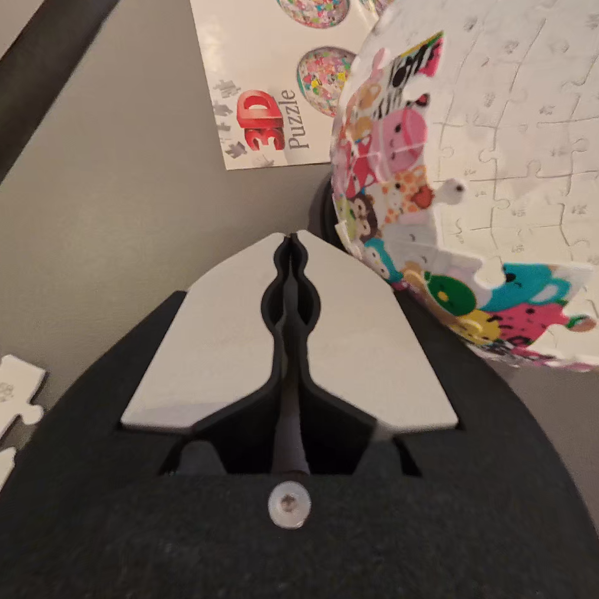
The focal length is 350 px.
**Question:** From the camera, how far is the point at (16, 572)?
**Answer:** 1.9 inches from the camera.

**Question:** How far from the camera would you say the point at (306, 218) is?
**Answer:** About 6.4 inches.

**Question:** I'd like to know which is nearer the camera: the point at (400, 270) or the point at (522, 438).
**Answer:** The point at (522, 438) is in front.

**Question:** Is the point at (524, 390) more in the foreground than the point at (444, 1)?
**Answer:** No

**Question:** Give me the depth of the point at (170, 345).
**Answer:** Somewhere near 3.2 inches.

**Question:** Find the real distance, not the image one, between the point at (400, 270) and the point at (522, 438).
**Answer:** Roughly 1.8 inches.

